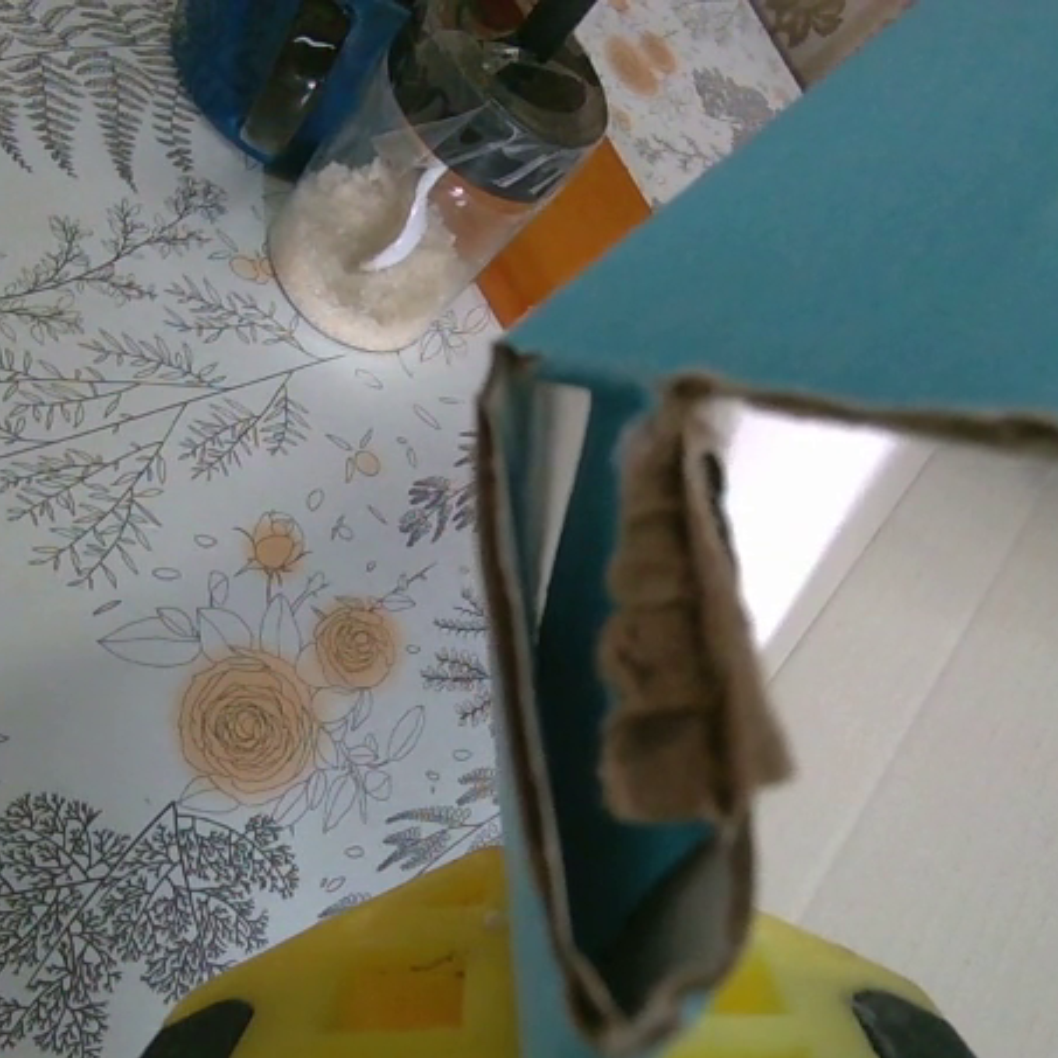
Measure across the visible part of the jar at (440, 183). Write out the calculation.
Actual size ~ 5.7 cm
Edge pixels: (353, 112), (509, 239)
Size in the image = sqrt((509 - 353)**2 + (239 - 112)**2) = 201 px
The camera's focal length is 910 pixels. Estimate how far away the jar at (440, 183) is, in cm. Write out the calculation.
Depth = focal length * actual size / size in the image = 910 * 5.7 / 201 = 25.8 cm
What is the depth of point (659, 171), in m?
0.498
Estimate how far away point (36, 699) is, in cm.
22.1
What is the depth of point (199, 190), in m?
0.306
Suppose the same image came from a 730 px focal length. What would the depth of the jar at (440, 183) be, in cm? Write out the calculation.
Depth = focal length * actual size / size in the image = 730 * 5.7 / 201 = 20.7 cm
